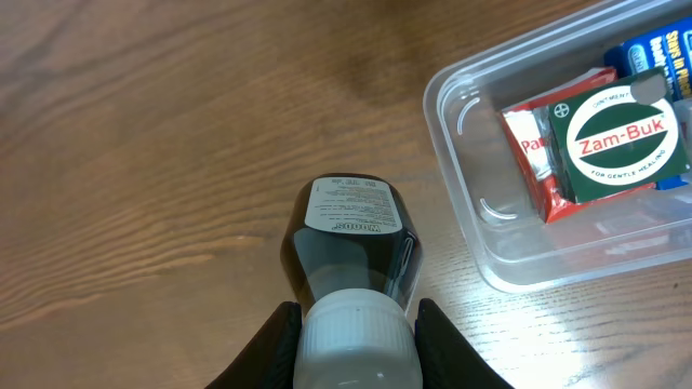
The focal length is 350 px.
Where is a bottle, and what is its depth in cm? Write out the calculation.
Pixel: (351, 244)
Edge pixels: (290, 281), (415, 281)
Apparent size = 415 − 290 = 125 px
Actual size ≈ 4.4 cm
Depth = focal length × actual size / apparent size = 350 × 4.4 / 125 = 12.3 cm
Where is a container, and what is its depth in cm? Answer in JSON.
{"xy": [625, 236], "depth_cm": 26.3}
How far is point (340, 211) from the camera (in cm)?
13.7
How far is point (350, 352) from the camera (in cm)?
7.8
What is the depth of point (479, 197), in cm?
28.5
